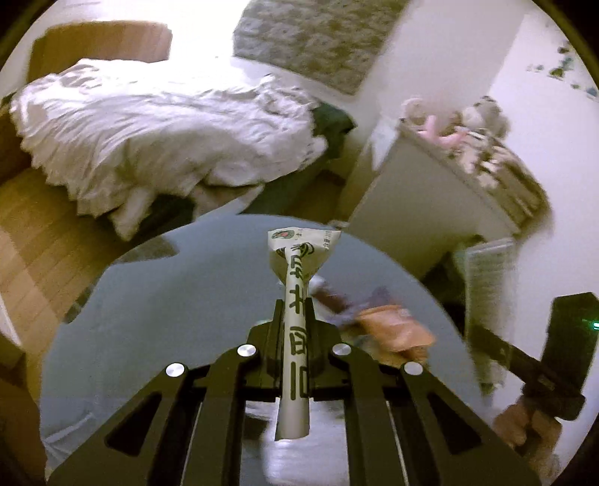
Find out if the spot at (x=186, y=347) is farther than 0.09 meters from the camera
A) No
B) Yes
B)
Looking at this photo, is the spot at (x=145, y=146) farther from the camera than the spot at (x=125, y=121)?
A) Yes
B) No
B)
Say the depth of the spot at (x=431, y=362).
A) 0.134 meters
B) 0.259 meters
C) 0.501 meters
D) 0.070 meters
B)
